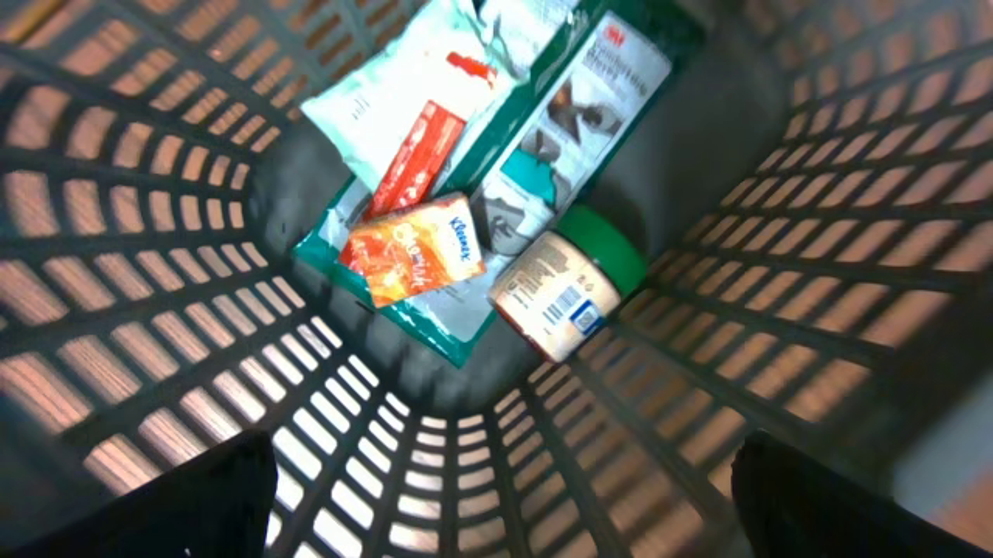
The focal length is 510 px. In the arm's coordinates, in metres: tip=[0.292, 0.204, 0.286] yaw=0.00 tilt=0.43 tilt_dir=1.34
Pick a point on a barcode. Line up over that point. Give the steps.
Barcode: pixel (560, 307)
Going straight down, the gripper lands at: (461, 312)
Error right in the image ≈ 0.056 m
Error up in the image ≈ 0.010 m
Image right, in the arm's axes = (cos(yaw), sin(yaw)) = (cos(0.00), sin(0.00)) = (1.000, 0.000)
Image up, in the arm's axes = (-sin(yaw), cos(yaw)) = (0.000, 1.000)
Move = error right × image right + error up × image up = 0.056 × (1.000, 0.000) + 0.010 × (0.000, 1.000) = (0.056, 0.010) m
Goal = tip + move = (0.292, 0.204) + (0.056, 0.010) = (0.348, 0.214) m
Length of the move = √(0.056² + 0.010²) = 0.057 m
Already lined up (within 0.02 m)? 0.057 ≥ 0.02, so no
